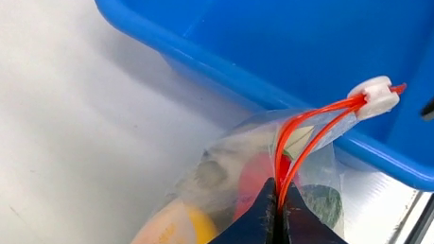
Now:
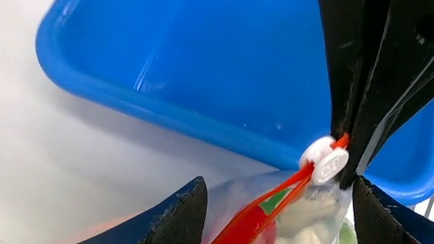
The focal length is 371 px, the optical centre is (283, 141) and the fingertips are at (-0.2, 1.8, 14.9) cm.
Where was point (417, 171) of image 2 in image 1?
out of view
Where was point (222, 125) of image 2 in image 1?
[257, 79]
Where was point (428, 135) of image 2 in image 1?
out of view
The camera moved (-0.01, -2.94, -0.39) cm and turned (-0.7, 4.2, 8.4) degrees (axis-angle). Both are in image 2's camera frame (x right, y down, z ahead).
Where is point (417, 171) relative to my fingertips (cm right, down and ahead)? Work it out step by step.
Same point in image 1: out of view, so can't triangulate
Depth ≈ 27.7 cm
Right of the camera = (x - centre x) * depth / focal length = (417 - 283) * 27.7 / 371 = 10.0 cm
Down from the camera = (y - centre y) * depth / focal length = (171 - 141) * 27.7 / 371 = 2.2 cm
From the fingertips = (right, down, depth) - fingertips = (10.0, 2.2, 27.7) - (-0.2, 1.8, 14.9) = (10.2, 0.4, 12.8) cm
Between the fingers? no
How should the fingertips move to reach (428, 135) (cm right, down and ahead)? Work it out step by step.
Same point in image 1: out of view, so can't triangulate
Depth ≈ 28.7 cm
Right of the camera = (x - centre x) * depth / focal length = (428 - 283) * 28.7 / 371 = 11.2 cm
Down from the camera = (y - centre y) * depth / focal length = (135 - 141) * 28.7 / 371 = -0.5 cm
From the fingertips = (right, down, depth) - fingertips = (11.2, -0.5, 28.7) - (-0.2, 1.8, 14.9) = (11.4, -2.3, 13.8) cm
Between the fingers? no
